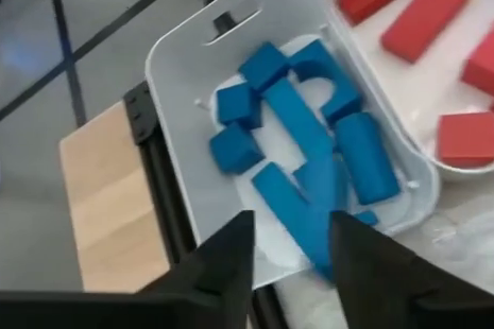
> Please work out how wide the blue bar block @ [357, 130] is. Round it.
Approx. 3 centimeters.
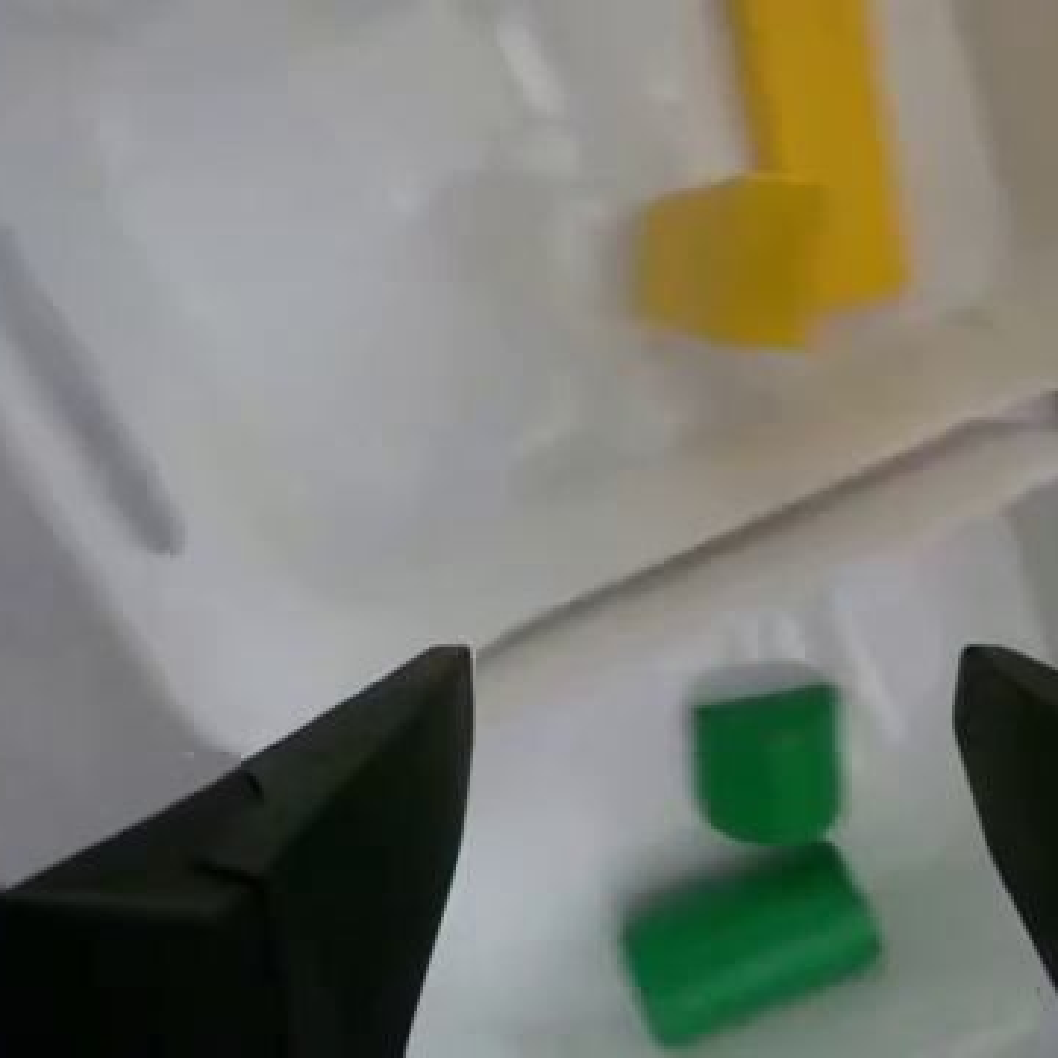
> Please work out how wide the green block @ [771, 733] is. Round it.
Approx. 3 centimeters.
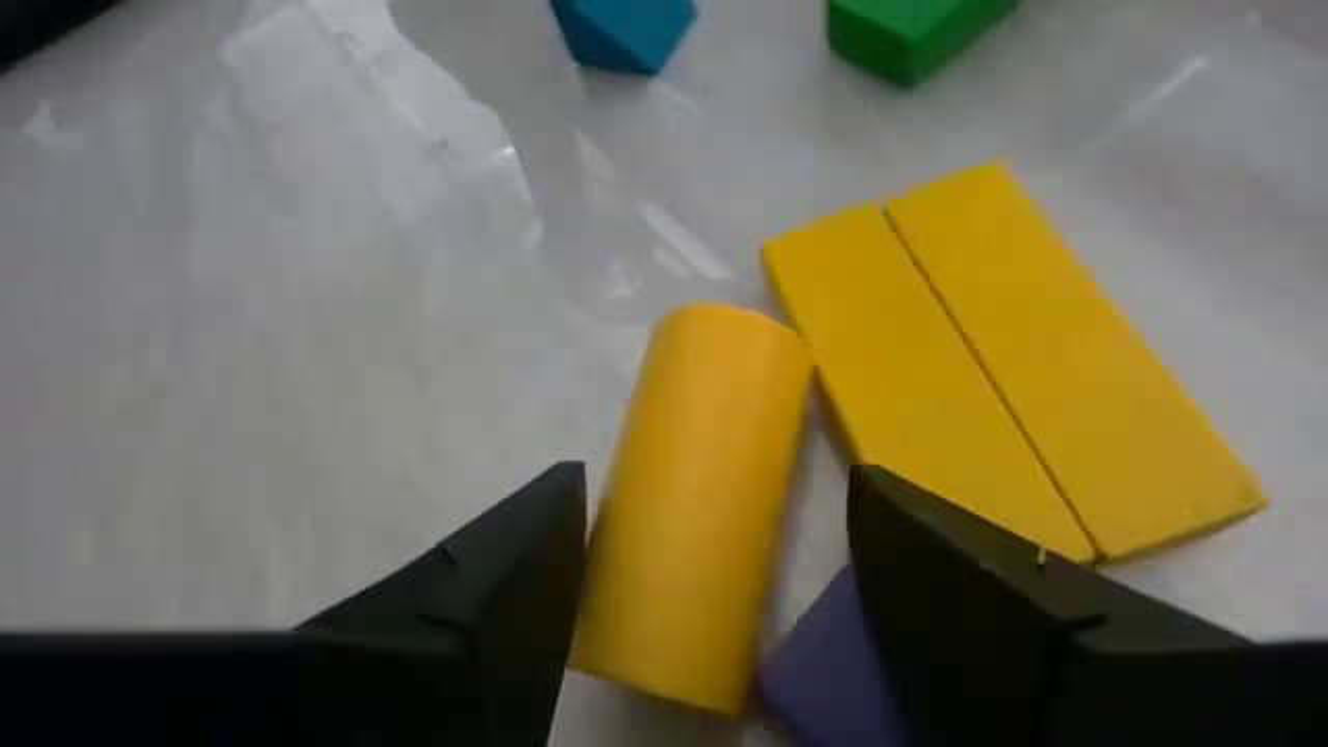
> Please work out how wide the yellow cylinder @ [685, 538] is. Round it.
Approx. 3 centimeters.
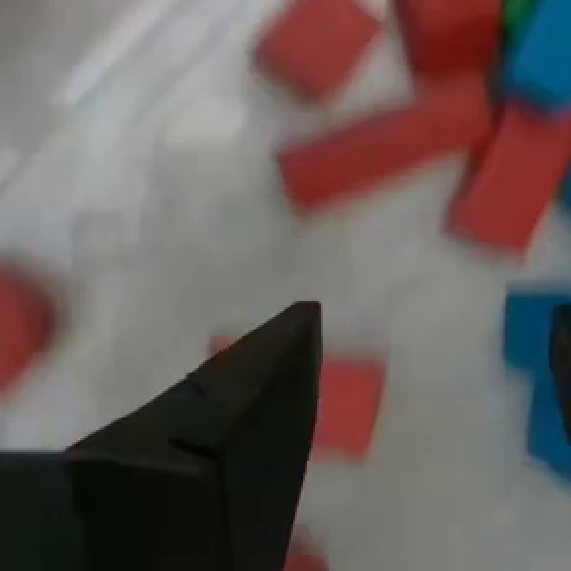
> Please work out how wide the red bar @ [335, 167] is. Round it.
Approx. 2 centimeters.
